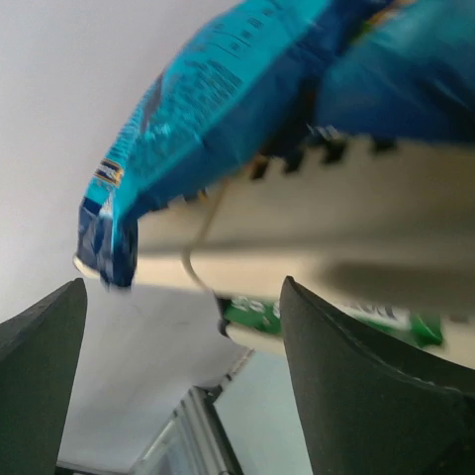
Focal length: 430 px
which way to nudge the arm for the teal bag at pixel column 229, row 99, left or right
right
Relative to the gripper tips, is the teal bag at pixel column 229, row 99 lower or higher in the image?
higher
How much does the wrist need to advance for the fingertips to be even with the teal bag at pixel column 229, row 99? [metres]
~0.072 m
